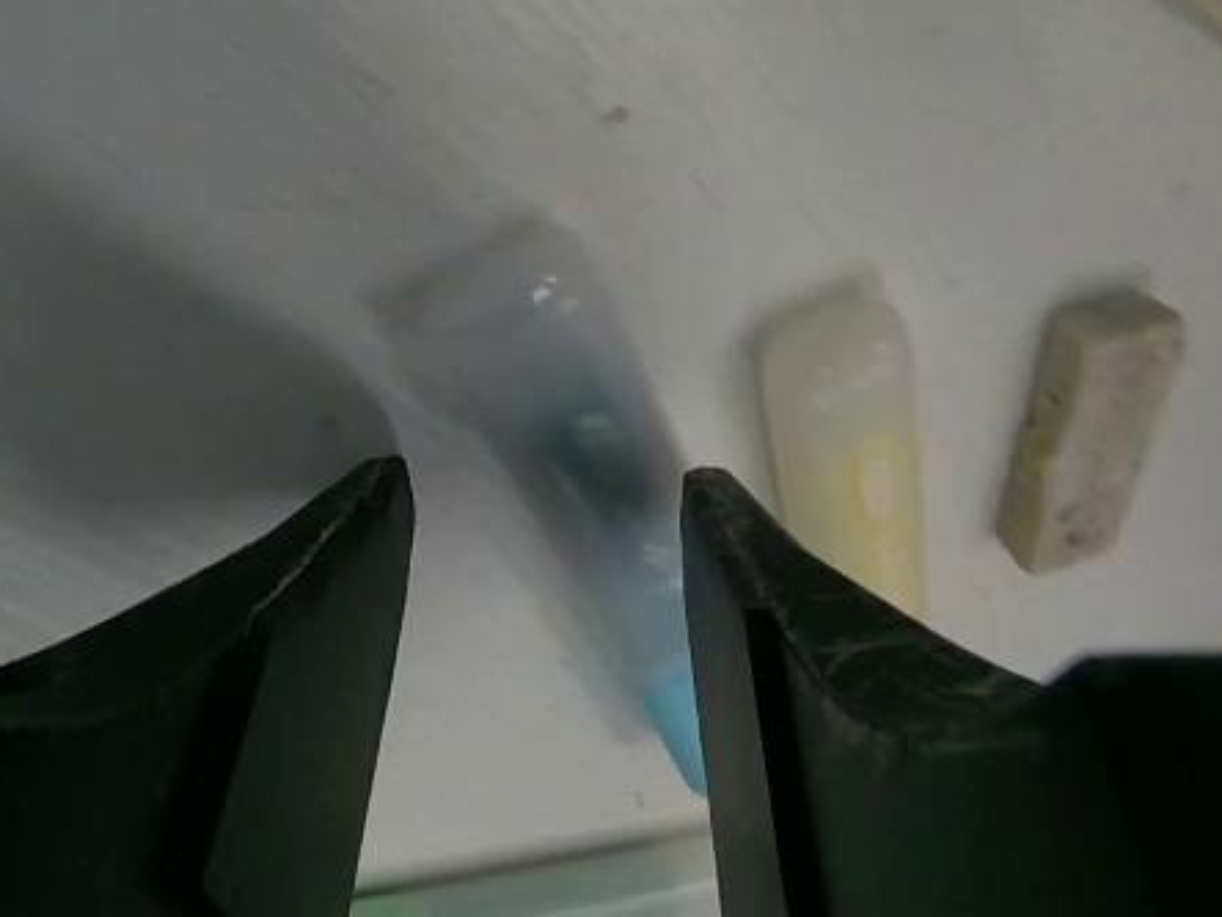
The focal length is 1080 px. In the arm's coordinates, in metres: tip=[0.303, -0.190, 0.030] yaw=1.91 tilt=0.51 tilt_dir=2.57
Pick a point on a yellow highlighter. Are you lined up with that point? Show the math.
Yellow highlighter: pixel (849, 441)
Where the gripper would land: (503, 418)
Gap right in the picture ≈ 0.058 m
Gap up in the picture ≈ -0.016 m
Picture right, in the arm's axes = (cos(yaw), sin(yaw)) = (cos(1.91), sin(1.91)) = (-0.333, 0.943)
Picture up, in the arm's axes = (-sin(yaw), cos(yaw)) = (-0.943, -0.333)
Move = gap right × picture right + gap up × picture up = 0.058 × (-0.333, 0.943) + (-0.016) × (-0.943, -0.333) = (-0.004, 0.060) m
Goal = tip + move = (0.303, -0.190) + (-0.004, 0.060) = (0.299, -0.130) m
Distance to move = √((-0.004)² + 0.060²) = 0.060 m
Lined up (within 0.02 m)? 0.060 ≥ 0.02, so no
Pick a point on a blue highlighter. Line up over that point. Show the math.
Blue highlighter: pixel (546, 386)
Where the gripper would land: (503, 418)
Gap right in the picture ≈ 0.007 m
Gap up in the picture ≈ 0.004 m
Picture right, in the arm's axes = (cos(yaw), sin(yaw)) = (cos(1.91), sin(1.91)) = (-0.333, 0.943)
Picture up, in the arm's axes = (-sin(yaw), cos(yaw)) = (-0.943, -0.333)
Move = gap right × picture right + gap up × picture up = 0.007 × (-0.333, 0.943) + 0.004 × (-0.943, -0.333) = (-0.006, 0.005) m
Goal = tip + move = (0.303, -0.190) + (-0.006, 0.005) = (0.297, -0.185) m
Distance to move = √((-0.006)² + 0.005²) = 0.008 m
Lined up already (within 0.02 m)? 0.008 < 0.02, so yes
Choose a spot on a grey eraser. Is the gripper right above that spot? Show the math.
Grey eraser: pixel (1091, 428)
Where the gripper would land: (503, 418)
Gap right in the picture ≈ 0.109 m
Gap up in the picture ≈ -0.025 m
Picture right, in the arm's axes = (cos(yaw), sin(yaw)) = (cos(1.91), sin(1.91)) = (-0.333, 0.943)
Picture up, in the arm's axes = (-sin(yaw), cos(yaw)) = (-0.943, -0.333)
Move = gap right × picture right + gap up × picture up = 0.109 × (-0.333, 0.943) + (-0.025) × (-0.943, -0.333) = (-0.013, 0.111) m
Goal = tip + move = (0.303, -0.190) + (-0.013, 0.111) = (0.290, -0.079) m
Distance to move = √((-0.013)² + 0.111²) = 0.112 m
Lined up (within 0.02 m)? 0.112 ≥ 0.02, so no
